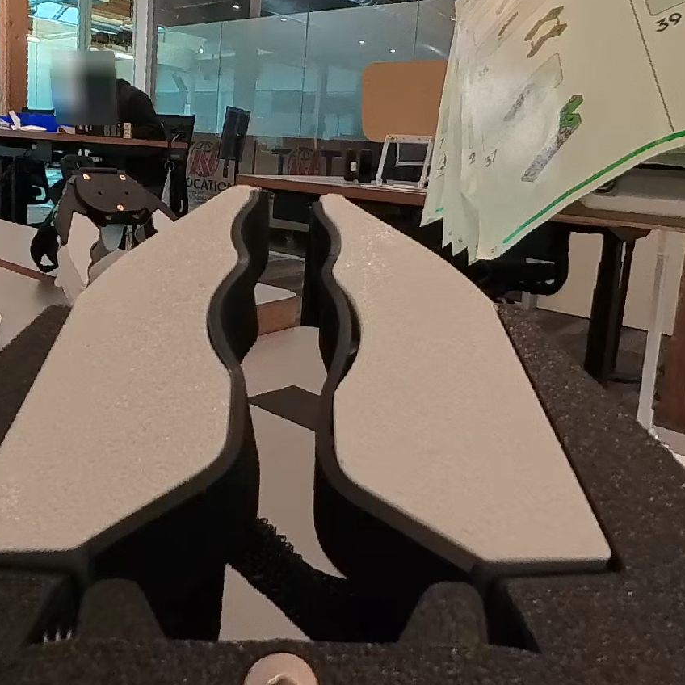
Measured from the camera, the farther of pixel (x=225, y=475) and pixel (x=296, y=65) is pixel (x=296, y=65).
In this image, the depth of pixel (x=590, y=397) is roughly 8.5 cm.
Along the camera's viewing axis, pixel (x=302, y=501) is 33.7 cm out.
